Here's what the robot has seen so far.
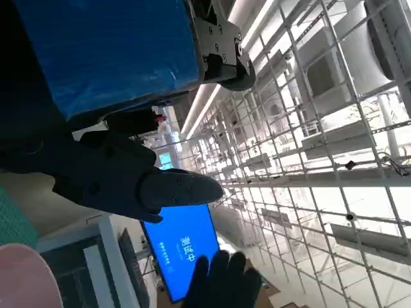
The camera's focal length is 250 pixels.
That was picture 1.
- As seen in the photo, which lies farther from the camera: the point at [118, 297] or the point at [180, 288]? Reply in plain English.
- The farther one is the point at [180, 288].
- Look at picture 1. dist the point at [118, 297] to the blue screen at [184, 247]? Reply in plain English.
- Around 14.7 inches, point to point.
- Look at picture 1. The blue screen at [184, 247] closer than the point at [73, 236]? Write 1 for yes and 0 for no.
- 0
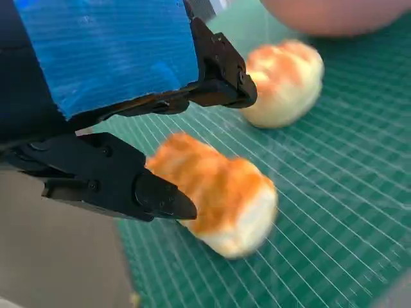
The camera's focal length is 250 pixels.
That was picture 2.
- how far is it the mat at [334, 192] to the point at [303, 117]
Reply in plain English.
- Best guess: 3.0 inches.
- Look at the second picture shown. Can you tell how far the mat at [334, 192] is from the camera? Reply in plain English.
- Looks like 6.3 inches.
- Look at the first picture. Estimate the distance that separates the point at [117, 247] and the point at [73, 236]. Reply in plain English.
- Somewhere around 7.7 inches.
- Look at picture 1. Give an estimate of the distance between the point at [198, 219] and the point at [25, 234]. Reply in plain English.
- My estimate is 35.0 inches.
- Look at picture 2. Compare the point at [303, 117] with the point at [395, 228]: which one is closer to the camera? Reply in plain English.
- Closer: the point at [395, 228]
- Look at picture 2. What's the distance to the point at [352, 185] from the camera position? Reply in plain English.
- Roughly 6.2 inches from the viewpoint.
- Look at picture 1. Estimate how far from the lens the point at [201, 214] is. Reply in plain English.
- It's 51.4 inches away.
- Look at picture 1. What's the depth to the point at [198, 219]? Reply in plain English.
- It's 51.3 inches away.
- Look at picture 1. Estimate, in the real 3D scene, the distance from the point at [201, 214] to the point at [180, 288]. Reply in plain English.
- About 15.0 inches apart.
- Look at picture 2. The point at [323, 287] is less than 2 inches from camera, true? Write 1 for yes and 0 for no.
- 0
